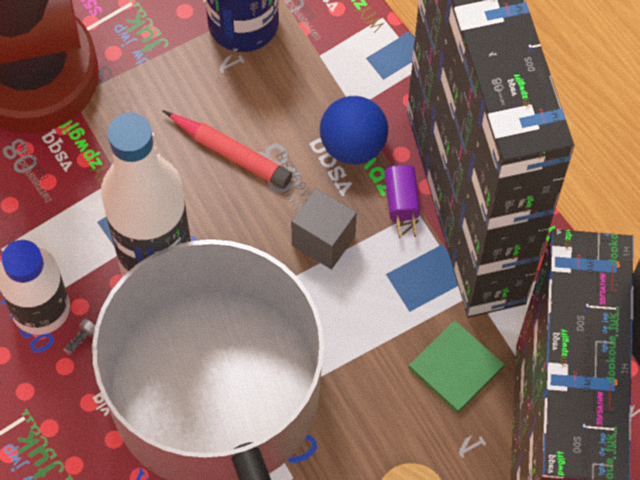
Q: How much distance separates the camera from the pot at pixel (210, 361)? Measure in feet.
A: 4.5ft
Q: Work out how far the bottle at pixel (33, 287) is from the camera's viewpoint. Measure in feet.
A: 4.3ft
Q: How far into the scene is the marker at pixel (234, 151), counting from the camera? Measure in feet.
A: 4.7ft
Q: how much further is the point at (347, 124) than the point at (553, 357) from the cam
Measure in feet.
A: 0.9ft
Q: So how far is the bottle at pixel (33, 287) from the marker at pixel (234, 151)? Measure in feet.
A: 0.7ft
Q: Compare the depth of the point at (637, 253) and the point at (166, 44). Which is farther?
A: The point at (637, 253)
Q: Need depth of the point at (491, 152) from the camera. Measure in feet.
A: 3.8ft
